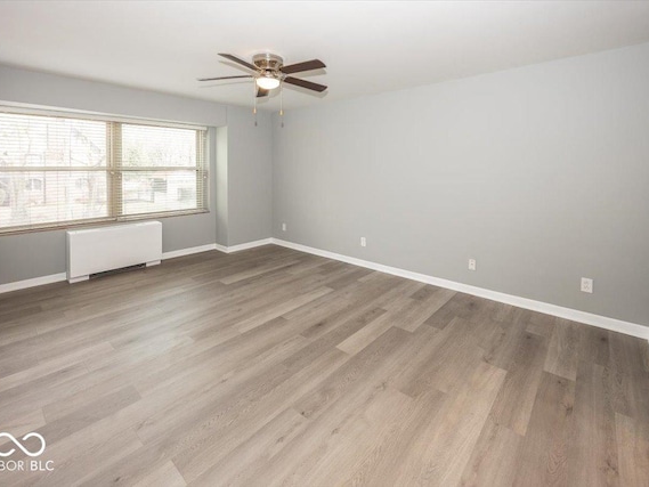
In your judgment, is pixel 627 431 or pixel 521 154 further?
pixel 521 154

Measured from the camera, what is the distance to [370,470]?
1.63 m

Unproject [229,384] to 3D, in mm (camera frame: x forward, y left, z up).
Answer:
(2285, 627, -938)

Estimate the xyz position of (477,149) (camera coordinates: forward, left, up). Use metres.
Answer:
(3.75, -1.68, 1.03)

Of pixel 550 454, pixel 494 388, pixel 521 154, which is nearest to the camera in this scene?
pixel 550 454

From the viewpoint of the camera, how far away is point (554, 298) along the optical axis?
3373mm

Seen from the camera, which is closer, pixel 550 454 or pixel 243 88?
pixel 550 454

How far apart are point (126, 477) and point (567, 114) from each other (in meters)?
4.15

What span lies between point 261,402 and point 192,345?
3.23ft

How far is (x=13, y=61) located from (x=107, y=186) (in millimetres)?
1685

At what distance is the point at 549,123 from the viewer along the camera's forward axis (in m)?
3.22

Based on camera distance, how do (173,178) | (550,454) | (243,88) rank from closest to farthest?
(550,454) → (243,88) → (173,178)

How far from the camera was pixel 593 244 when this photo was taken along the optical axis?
3089mm

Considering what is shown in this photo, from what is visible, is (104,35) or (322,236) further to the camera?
(322,236)

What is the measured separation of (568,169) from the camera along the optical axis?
3.15m

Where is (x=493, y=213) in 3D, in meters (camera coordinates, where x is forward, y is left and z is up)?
(3.72, -1.84, 0.32)

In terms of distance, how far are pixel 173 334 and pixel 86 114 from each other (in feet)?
10.7

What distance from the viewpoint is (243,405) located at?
6.84 ft

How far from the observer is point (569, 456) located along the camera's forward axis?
1.70 metres

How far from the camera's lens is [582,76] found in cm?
301

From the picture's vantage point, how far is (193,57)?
3272 millimetres

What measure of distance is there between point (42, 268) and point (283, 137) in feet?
12.8

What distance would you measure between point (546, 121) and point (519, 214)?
3.01 feet
